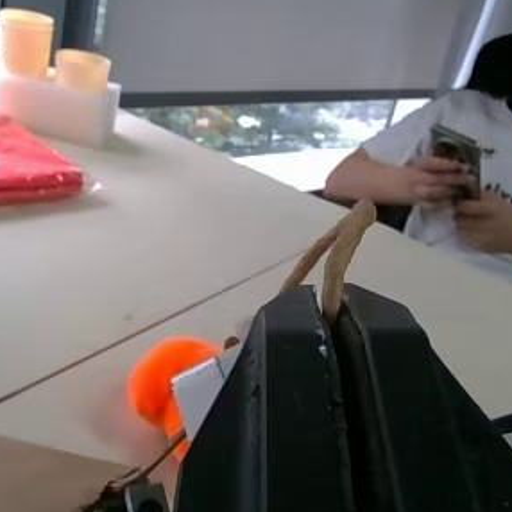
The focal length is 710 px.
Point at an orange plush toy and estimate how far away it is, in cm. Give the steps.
Position in the image: (172, 357)
Edge pixels: (146, 419), (189, 339)
Apparent size = √((189 - 146)² + (419 - 339)²) = 91 px
Real size ≈ 5.0 cm
Depth = focal length × real size / apparent size = 710 × 5.0 / 91 = 39.0 cm
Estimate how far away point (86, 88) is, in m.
0.77
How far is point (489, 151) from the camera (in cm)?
102.3
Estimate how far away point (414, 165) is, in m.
1.13
